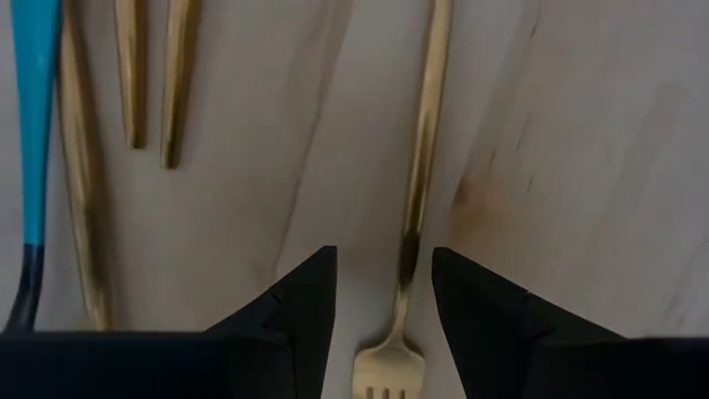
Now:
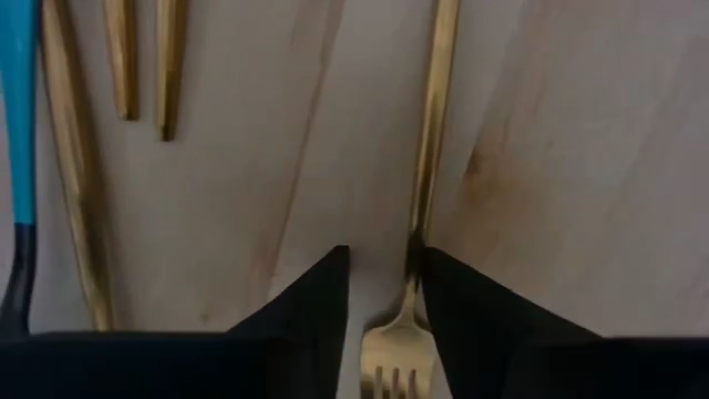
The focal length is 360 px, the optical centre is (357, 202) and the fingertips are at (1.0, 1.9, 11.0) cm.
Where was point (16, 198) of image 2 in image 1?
[26, 223]
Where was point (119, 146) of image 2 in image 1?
[125, 172]
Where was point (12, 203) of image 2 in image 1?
[22, 226]
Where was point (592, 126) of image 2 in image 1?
[574, 158]
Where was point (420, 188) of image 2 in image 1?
[412, 204]
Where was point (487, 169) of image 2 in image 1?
[475, 197]
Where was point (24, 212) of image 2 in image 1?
[34, 234]
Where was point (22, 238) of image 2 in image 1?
[30, 258]
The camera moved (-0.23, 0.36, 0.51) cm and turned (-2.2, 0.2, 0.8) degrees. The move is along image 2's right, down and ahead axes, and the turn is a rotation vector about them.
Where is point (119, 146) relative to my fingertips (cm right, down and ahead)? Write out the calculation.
Match in image 1: (125, 172)
Lens distortion: small
With the camera's turn undone = (125, 172) rotated by (2.2, -0.2, -0.8) degrees = (122, 161)
Disparity in y = 161 − 146 = 15 px
Pixels from centre = 161 − 202 = -41 px
Depth = (focal length × move down − pixels from centre × move ahead) / disparity = (360 × 0.36 − (-41) × 0.51) / 15 = (129.6 − (-20.91)) / 15 = 150.51 / 15 = 10.0 cm
Right of the camera = (x − centre x) × depth / focal length = (119 − 357) × 10.0 / 360 = -6.6 cm
Down from the camera = (y − centre y) × depth / focal length = (146 − 202) × 10.0 / 360 = -1.6 cm
Offset = (right, down, depth) − fingertips = (-6.6, -1.6, 10.0) − (1.0, 1.9, 11.0) = (-7.6, -3.5, -1.0) cm
Between the fingers? no
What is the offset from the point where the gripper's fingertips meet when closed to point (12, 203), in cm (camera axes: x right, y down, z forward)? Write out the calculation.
Match in image 1: (22, 226)
Lens distortion: small
With the camera's turn undone = (22, 226) rotated by (2.2, -0.2, -0.8) degrees = (21, 217)
Disparity in y = 217 − 203 = 14 px
Pixels from centre = 217 − 202 = 15 px
Depth = (focal length × move down − pixels from centre × move ahead) / disparity = (360 × 0.36 − 15 × 0.51) / 14 = (129.6 − 7.65) / 14 = 121.95 / 14 = 8.7 cm
Right of the camera ≈ -8.5 cm
Down from the camera ≈ 0.0 cm
Offset = (right, down, depth) − fingertips = (-8.5, 0.0, 8.7) − (1.0, 1.9, 11.0) = (-9.5, -1.9, -2.3) cm
Between the fingers? no
